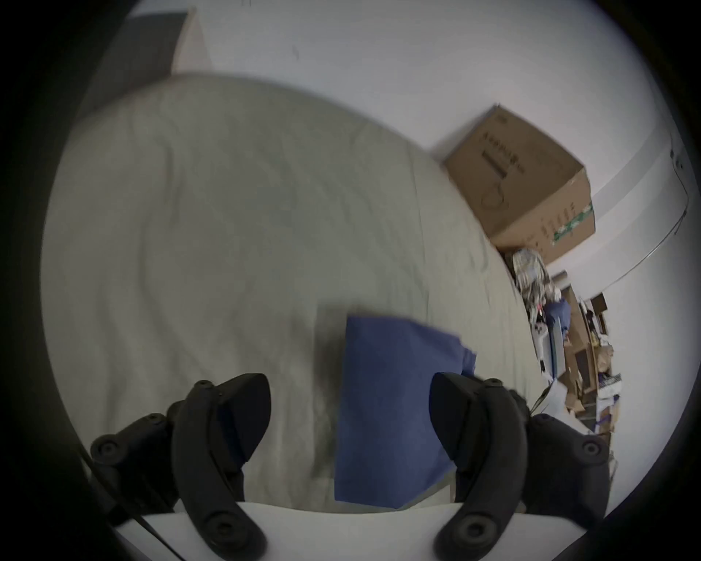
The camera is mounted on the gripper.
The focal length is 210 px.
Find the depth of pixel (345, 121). 52.5 cm
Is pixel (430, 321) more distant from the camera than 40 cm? No
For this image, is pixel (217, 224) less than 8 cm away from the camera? No
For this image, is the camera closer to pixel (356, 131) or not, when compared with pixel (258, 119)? No
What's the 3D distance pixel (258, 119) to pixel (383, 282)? 41.0 cm
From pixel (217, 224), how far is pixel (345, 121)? 57.6 cm
